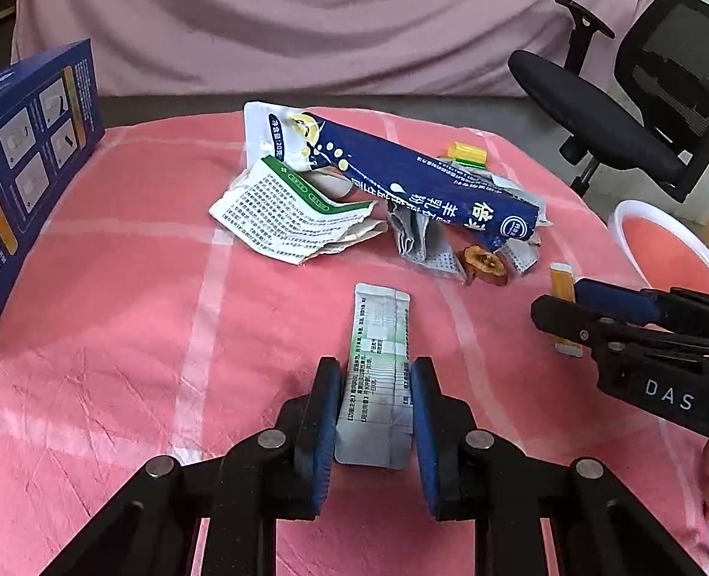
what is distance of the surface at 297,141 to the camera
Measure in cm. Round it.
18 centimeters
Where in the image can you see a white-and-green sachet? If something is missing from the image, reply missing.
379,340
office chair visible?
yep
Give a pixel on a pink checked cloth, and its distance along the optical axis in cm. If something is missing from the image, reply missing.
129,352, 12 centimeters
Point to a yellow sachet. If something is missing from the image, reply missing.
560,276
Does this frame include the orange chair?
nope
